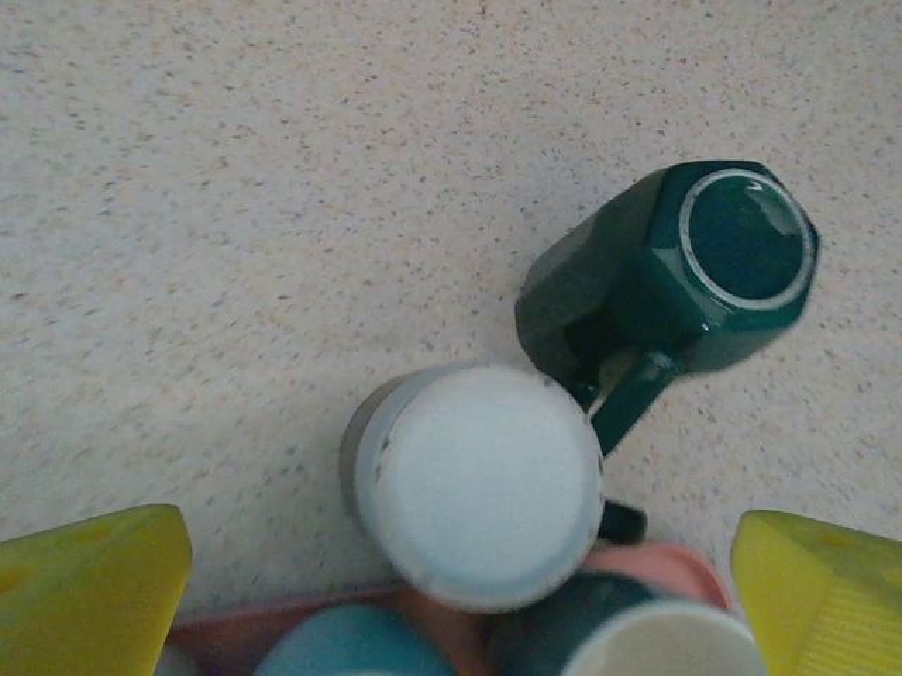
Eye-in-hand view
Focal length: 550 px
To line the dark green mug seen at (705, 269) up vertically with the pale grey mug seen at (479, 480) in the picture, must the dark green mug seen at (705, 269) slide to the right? no
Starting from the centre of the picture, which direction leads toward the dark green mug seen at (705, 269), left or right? right
